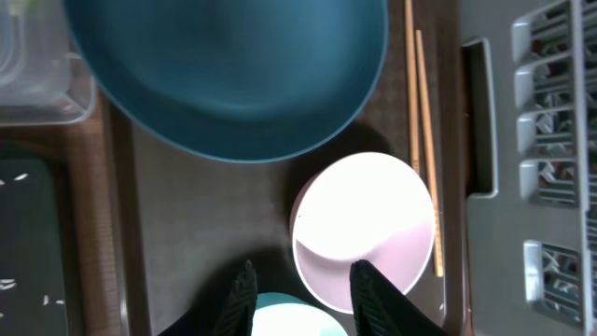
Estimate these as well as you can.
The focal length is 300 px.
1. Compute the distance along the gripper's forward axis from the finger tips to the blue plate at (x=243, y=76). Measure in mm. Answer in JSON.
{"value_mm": 176}
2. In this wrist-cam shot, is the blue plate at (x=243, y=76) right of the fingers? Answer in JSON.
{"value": false}
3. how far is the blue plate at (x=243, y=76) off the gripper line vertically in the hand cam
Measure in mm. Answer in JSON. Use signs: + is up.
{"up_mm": 33}
